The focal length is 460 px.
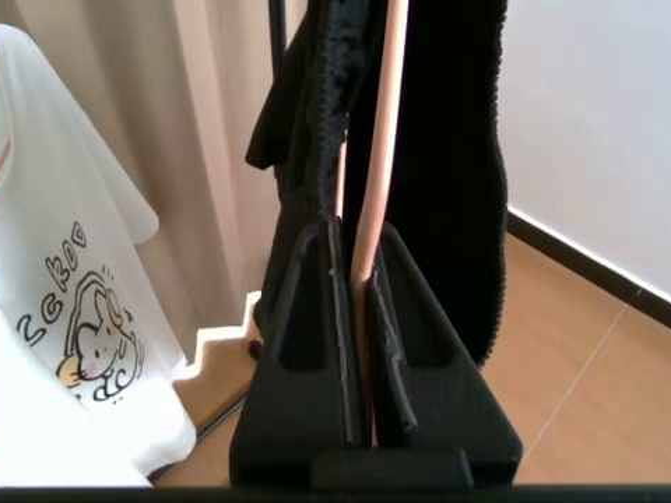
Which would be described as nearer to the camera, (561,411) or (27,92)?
(27,92)

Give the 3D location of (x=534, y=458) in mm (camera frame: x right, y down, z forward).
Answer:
(497, 518, 1161)

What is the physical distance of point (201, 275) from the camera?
112.1cm

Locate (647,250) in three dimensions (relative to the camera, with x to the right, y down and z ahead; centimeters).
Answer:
(89.7, -0.2, 135.1)

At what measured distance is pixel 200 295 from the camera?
3.874 feet

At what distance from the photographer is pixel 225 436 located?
1.147m

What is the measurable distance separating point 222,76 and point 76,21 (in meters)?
0.297

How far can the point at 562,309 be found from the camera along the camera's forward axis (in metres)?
1.477

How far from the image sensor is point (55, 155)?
1.630 ft

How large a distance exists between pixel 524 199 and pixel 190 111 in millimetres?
1191

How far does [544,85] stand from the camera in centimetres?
133.4

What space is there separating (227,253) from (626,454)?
111.3cm

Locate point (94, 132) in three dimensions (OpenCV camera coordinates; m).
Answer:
(-0.304, -0.151, 0.564)

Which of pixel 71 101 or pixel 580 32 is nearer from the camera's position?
pixel 71 101

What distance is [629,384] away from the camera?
4.280 feet

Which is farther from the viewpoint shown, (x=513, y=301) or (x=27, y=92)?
(x=513, y=301)

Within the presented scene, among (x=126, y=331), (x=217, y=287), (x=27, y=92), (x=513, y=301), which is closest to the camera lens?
(x=27, y=92)

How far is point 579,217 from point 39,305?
1.471 meters

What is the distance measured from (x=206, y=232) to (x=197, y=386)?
0.492 meters

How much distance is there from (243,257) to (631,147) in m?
1.080

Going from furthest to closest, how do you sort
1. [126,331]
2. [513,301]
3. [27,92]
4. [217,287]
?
1. [513,301]
2. [217,287]
3. [126,331]
4. [27,92]

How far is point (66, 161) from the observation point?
0.519m

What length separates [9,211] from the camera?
40.6 centimetres
